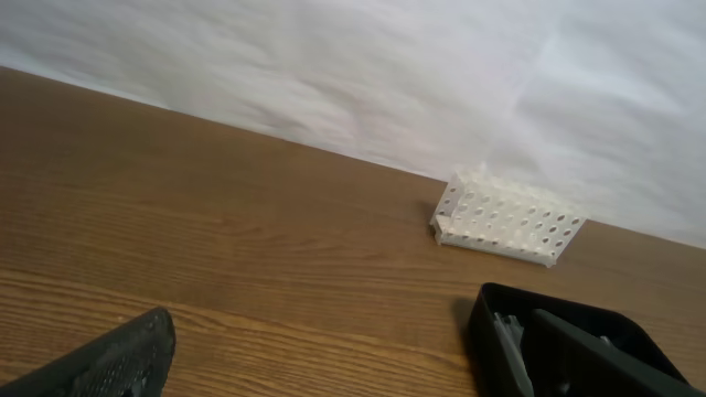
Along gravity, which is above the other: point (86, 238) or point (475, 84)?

Point (475, 84) is higher.

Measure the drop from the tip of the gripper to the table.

I'd estimate 17 centimetres.

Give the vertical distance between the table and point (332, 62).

Its height is 15 centimetres.

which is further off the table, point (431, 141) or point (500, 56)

It's point (500, 56).

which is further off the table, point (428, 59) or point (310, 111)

Point (428, 59) is higher.

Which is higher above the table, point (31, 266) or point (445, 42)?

It's point (445, 42).

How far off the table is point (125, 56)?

It's 7 centimetres up.

